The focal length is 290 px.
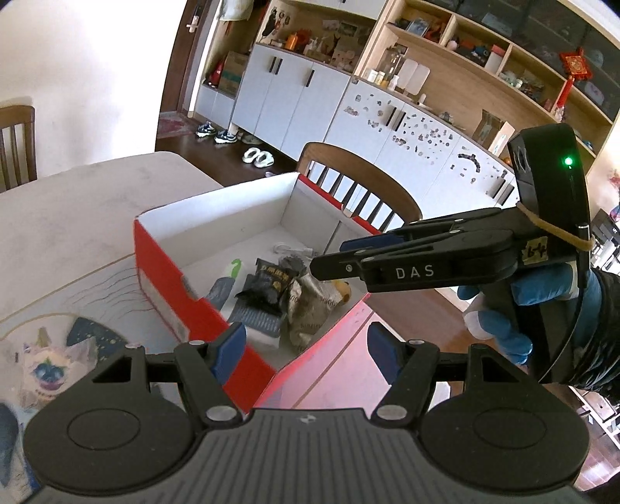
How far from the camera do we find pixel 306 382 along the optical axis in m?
0.32

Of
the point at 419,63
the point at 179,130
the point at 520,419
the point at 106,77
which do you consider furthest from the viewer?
the point at 179,130

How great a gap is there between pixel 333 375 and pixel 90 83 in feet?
3.84

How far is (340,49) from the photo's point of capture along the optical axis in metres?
1.71

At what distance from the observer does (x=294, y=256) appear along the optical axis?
0.42 metres

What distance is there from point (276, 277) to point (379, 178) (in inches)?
23.84

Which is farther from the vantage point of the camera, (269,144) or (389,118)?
(269,144)

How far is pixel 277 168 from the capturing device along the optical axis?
2157 mm

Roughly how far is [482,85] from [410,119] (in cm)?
60.1

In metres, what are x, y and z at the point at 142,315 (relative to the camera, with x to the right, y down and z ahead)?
(-0.193, 0.065, 0.294)

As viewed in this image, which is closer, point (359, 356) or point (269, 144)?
point (359, 356)

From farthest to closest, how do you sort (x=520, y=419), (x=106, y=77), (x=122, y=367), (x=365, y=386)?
(x=106, y=77) > (x=365, y=386) > (x=122, y=367) > (x=520, y=419)

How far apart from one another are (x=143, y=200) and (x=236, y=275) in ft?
0.81

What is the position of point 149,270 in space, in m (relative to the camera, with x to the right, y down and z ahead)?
(-0.163, 0.012, 0.267)

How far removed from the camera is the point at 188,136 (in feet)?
7.09

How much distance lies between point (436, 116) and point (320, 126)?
0.78 m

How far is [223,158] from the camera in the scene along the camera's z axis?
2083mm

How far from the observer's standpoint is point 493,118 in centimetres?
126.7

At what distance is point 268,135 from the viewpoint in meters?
2.10

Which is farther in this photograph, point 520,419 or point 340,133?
point 340,133

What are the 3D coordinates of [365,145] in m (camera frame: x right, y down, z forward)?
(0.348, -0.718, 1.748)

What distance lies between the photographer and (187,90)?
2.30 m

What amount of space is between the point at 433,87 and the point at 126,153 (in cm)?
183.6
